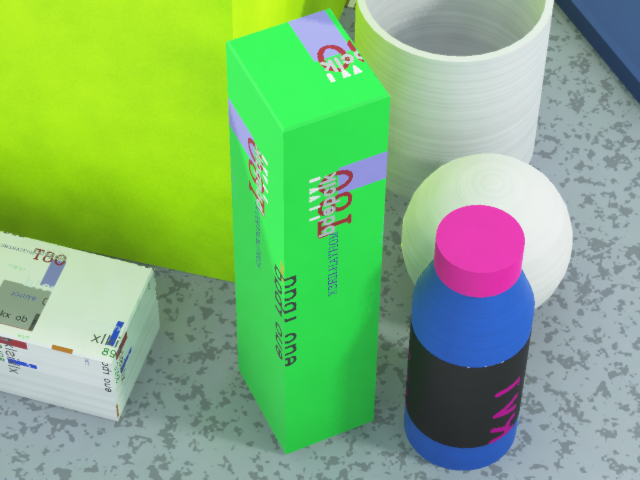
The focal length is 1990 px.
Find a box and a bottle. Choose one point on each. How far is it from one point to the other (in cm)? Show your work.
Box: pixel (307, 224), depth ≈ 64.4 cm
Bottle: pixel (469, 341), depth ≈ 67.8 cm
Gap across the image ≈ 6.8 cm
Depth gap = 67.8 - 64.4 = 3.4 cm
Distance = √(gap across the image² + depth gap²) = √(6.8² + 3.4²) = 7.6 cm
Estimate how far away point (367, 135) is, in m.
0.62
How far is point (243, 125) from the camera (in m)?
0.64
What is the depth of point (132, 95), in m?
0.72
